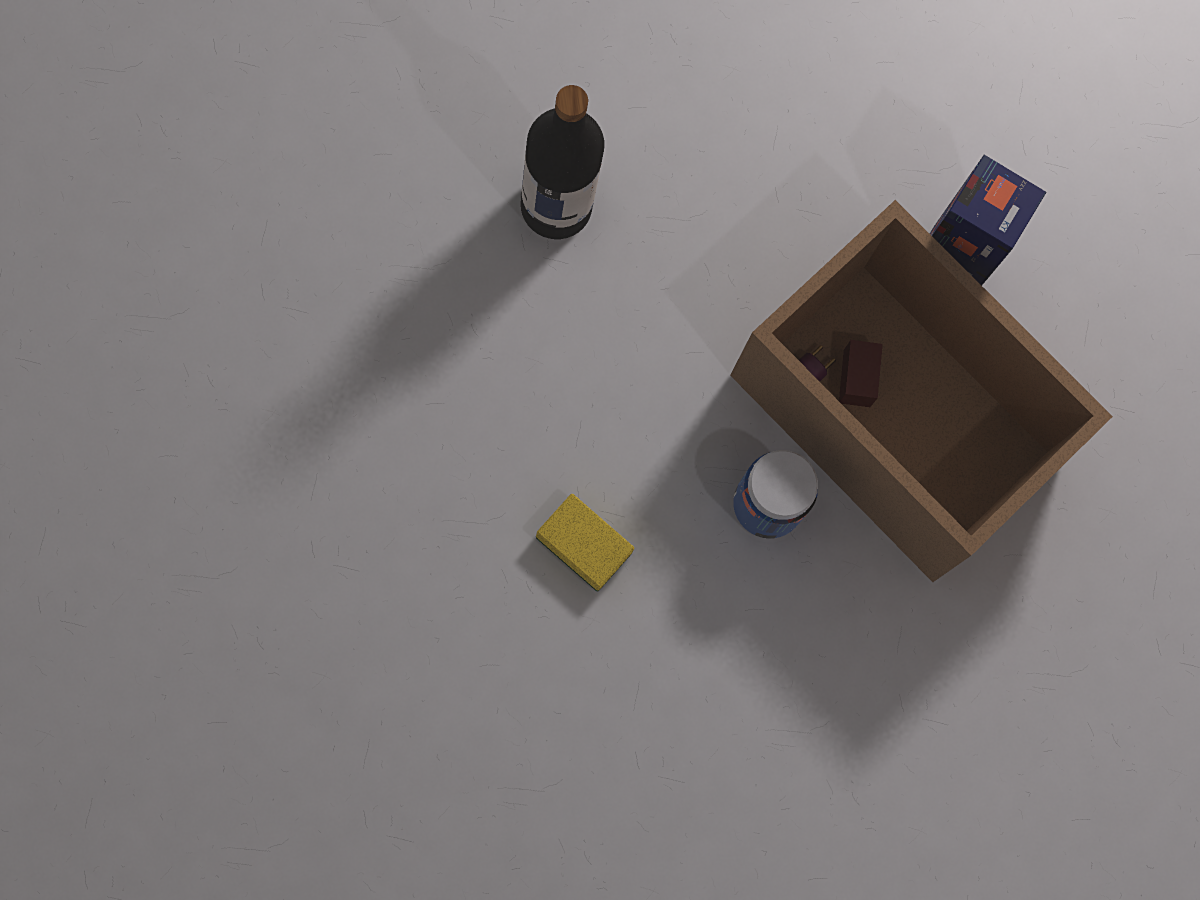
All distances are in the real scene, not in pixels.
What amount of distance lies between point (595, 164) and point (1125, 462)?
65.0cm

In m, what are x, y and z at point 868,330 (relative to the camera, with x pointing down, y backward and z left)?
(-0.126, -2.289, -0.283)

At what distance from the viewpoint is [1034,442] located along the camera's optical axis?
227.5 centimetres

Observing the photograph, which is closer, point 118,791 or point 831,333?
point 118,791

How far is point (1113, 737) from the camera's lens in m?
2.218

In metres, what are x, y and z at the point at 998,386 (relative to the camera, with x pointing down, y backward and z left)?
(-0.066, -2.248, -0.412)

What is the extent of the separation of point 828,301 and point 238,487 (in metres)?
0.644

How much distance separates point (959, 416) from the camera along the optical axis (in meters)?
2.276

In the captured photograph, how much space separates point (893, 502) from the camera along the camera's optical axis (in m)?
2.146

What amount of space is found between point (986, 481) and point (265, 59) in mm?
882

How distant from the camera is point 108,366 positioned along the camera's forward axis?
222.9 cm

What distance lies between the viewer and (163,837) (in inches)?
83.97

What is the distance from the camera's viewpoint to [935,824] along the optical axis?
7.174 feet

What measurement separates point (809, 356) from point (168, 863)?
0.823 metres

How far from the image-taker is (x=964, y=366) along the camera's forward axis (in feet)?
7.488
